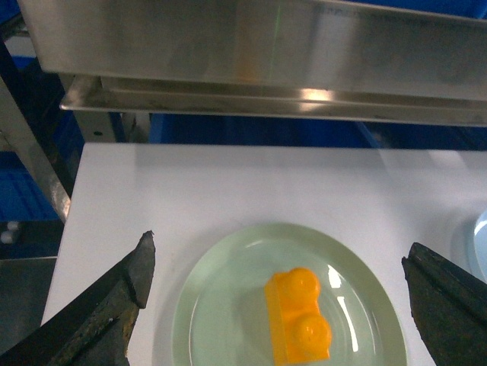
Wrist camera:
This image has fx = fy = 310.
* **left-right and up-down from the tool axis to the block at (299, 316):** 25 millimetres right and 107 millimetres down
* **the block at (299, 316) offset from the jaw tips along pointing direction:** 59 millimetres
